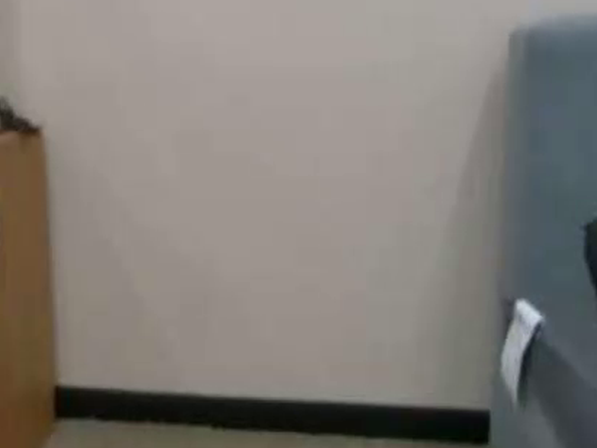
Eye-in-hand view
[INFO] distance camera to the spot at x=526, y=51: 1.13 m.
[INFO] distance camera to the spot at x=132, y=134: 1.29 m.
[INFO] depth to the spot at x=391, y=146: 1.27 m.
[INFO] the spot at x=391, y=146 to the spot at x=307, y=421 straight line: 0.42 m.
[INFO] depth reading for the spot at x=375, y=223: 1.29 m.
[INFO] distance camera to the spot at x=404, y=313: 1.31 m.
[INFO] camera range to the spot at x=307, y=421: 1.34 m.
